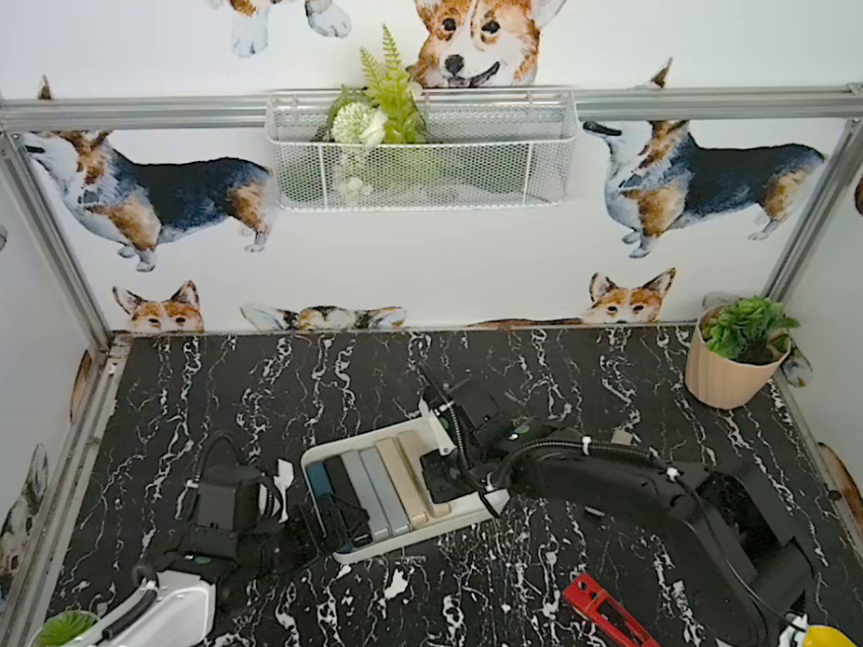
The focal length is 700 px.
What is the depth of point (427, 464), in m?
0.876
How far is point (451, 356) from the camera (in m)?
1.209
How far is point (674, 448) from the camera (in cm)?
108.2
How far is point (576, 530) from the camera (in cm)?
98.9
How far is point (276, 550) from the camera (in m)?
0.768
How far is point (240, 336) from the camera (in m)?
1.244
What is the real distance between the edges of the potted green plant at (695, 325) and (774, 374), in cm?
13.4
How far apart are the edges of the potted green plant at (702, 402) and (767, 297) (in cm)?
18.5
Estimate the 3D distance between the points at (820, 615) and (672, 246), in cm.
59.7
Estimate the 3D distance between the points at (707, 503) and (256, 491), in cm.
43.7
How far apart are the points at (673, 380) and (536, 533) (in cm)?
39.5
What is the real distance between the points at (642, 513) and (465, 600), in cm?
40.3
